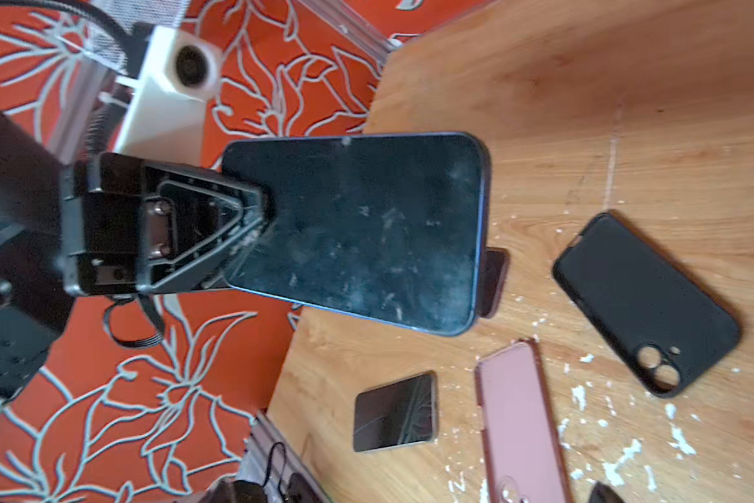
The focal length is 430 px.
Question: How long do you think the black phone case at pixel (x=644, y=301) is (metres)?
Answer: 0.150

Question: Please compute the straight-line distance between the pink case at pixel (x=521, y=435) and the dark-screened phone at pixel (x=360, y=229). Use metres.
Answer: 0.291

